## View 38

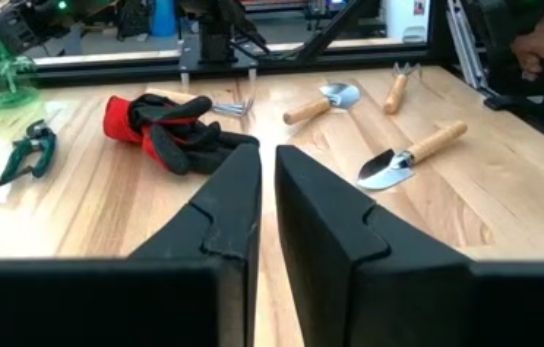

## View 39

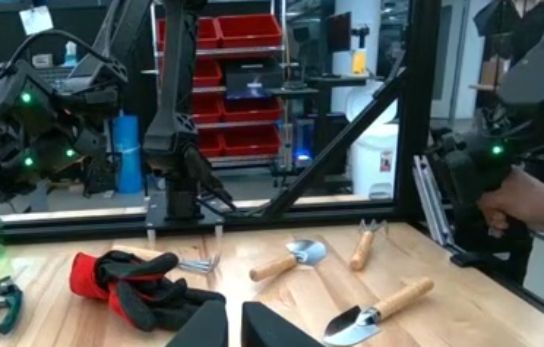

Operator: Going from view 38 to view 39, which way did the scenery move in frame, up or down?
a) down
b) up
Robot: a
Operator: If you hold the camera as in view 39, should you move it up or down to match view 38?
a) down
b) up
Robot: a
